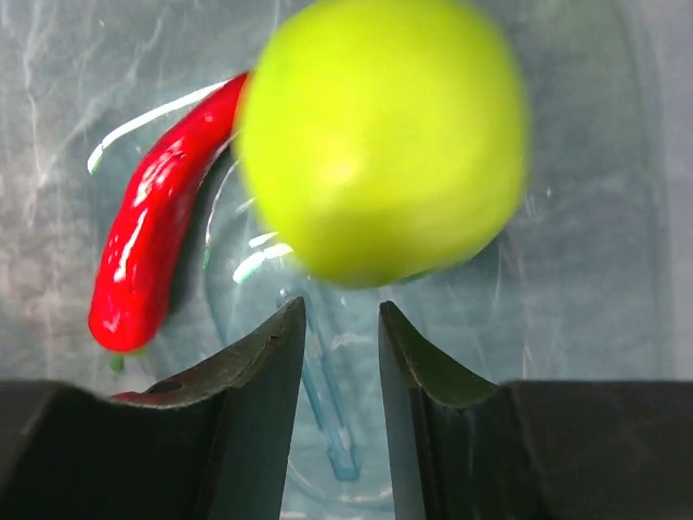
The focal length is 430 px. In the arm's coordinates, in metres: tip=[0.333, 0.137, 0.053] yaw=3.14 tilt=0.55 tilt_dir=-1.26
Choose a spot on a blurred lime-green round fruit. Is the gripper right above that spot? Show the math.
Blurred lime-green round fruit: pixel (379, 135)
Where the gripper would land: (360, 269)
Offset right in the picture: about 0.017 m
Offset up in the picture: about 0.061 m
Picture right, in the arm's axes = (cos(yaw), sin(yaw)) = (cos(3.14), sin(3.14)) = (-1.000, 0.002)
Picture up, in the arm's axes = (-sin(yaw), cos(yaw)) = (-0.002, -1.000)
Move = offset right * picture right + offset up * picture up = 0.017 * (-1.000, 0.002) + 0.061 * (-0.002, -1.000) = (-0.017, -0.061) m
Target = tip + move = (0.333, 0.137) + (-0.017, -0.061) = (0.316, 0.076) m
Length of the move = sqrt((-0.017)^2 + (-0.061)^2) = 0.063 m
Lined up (within 0.02 m)? 0.063 >= 0.02, so no
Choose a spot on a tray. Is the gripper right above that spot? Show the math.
Tray: pixel (606, 217)
Where the gripper would land: (360, 269)
Offset right in the picture: about 0.095 m
Offset up in the picture: about 0.027 m
Picture right, in the arm's axes = (cos(yaw), sin(yaw)) = (cos(3.14), sin(3.14)) = (-1.000, 0.002)
Picture up, in the arm's axes = (-sin(yaw), cos(yaw)) = (-0.002, -1.000)
Move = offset right * picture right + offset up * picture up = 0.095 * (-1.000, 0.002) + 0.027 * (-0.002, -1.000) = (-0.095, -0.027) m
Target = tip + move = (0.333, 0.137) + (-0.095, -0.027) = (0.238, 0.110) m
Length of the move = sqrt((-0.095)^2 + (-0.027)^2) = 0.099 m
Lined up (within 0.02 m)? 0.099 >= 0.02, so no
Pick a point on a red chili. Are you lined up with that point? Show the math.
Red chili: pixel (152, 260)
Where the gripper would land: (360, 269)
Offset right in the picture: about -0.078 m
Offset up in the picture: about 0.010 m
Picture right, in the arm's axes = (cos(yaw), sin(yaw)) = (cos(3.14), sin(3.14)) = (-1.000, 0.002)
Picture up, in the arm's axes = (-sin(yaw), cos(yaw)) = (-0.002, -1.000)
Move = offset right * picture right + offset up * picture up = -0.078 * (-1.000, 0.002) + 0.010 * (-0.002, -1.000) = (0.078, -0.010) m
Target = tip + move = (0.333, 0.137) + (0.078, -0.010) = (0.411, 0.127) m
Length of the move = sqrt(0.078^2 + (-0.010)^2) = 0.079 m
Lined up (within 0.02 m)? 0.079 >= 0.02, so no
